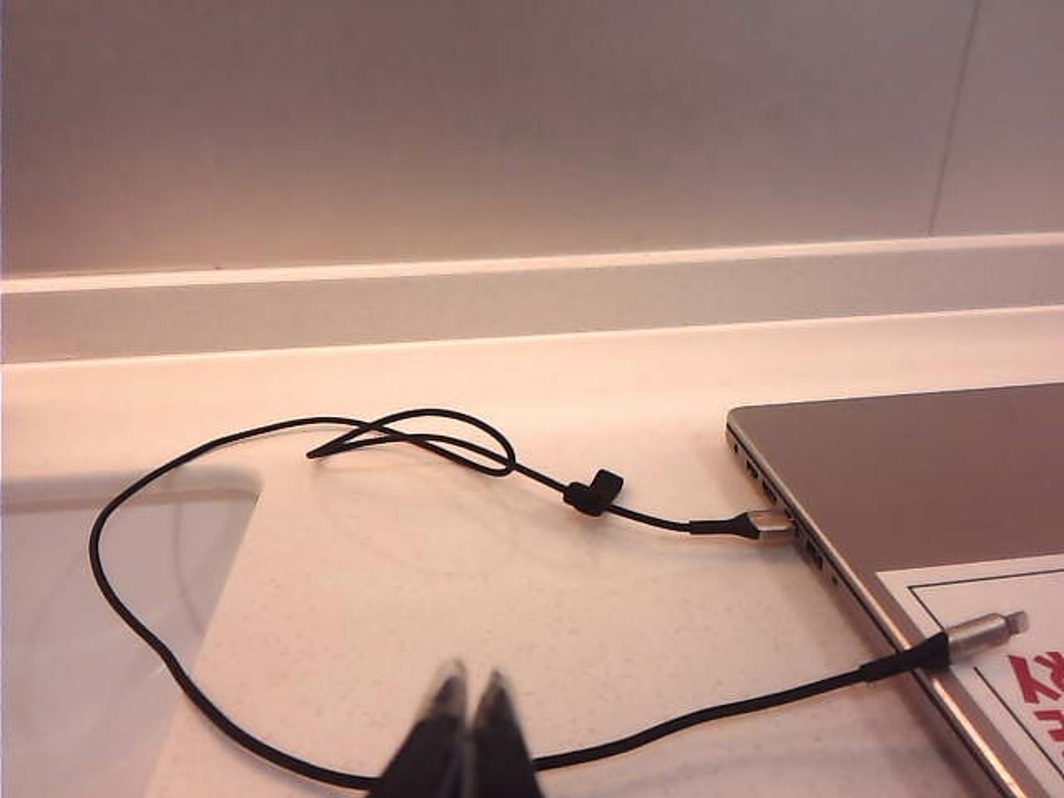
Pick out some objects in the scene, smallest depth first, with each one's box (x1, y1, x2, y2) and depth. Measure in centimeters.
1. gray laptop: [727, 384, 1064, 795], 30.9 cm
2. black charging cable: [88, 409, 1021, 790], 31.5 cm

